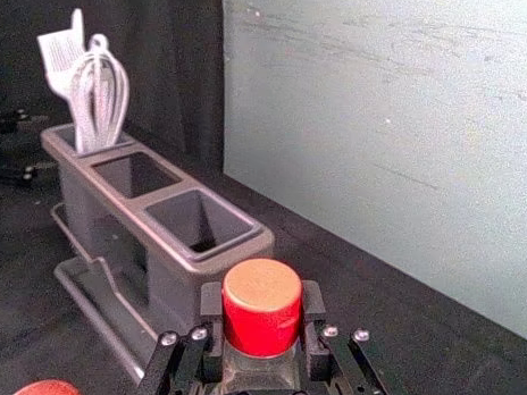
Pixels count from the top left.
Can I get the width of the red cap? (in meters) about 0.024 metres
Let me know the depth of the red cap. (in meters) about 0.129 metres
